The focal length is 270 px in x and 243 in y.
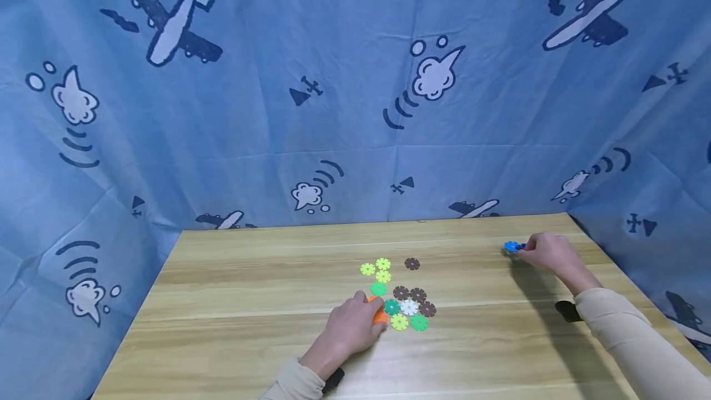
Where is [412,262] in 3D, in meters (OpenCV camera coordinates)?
(0.151, 0.156, 0.593)

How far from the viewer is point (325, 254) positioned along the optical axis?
24.53 inches

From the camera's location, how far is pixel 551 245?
0.47 metres

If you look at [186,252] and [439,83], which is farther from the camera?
[186,252]

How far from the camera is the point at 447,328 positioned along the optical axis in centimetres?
48.5

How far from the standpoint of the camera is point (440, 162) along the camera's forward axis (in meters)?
0.57

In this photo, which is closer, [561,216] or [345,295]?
[345,295]

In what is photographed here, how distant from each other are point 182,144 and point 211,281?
321 millimetres

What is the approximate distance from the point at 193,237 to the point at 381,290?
0.49 m

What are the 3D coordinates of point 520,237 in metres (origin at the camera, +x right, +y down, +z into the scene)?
(0.419, 0.100, 0.630)

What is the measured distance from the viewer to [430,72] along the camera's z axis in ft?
1.46

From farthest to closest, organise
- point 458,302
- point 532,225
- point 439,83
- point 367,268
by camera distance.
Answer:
1. point 532,225
2. point 367,268
3. point 458,302
4. point 439,83

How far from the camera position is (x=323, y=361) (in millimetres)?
358

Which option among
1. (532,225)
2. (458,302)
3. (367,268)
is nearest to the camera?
(458,302)

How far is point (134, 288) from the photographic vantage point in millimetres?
556

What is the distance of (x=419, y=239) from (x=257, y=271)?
0.39 metres

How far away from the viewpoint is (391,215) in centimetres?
67.3

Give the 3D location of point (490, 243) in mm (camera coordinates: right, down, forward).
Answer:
(342, 115, 625)

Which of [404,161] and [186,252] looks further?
[186,252]

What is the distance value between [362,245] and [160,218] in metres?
0.51

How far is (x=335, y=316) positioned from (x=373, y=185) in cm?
31.4

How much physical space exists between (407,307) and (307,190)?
13.51 inches

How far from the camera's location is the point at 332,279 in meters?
0.57
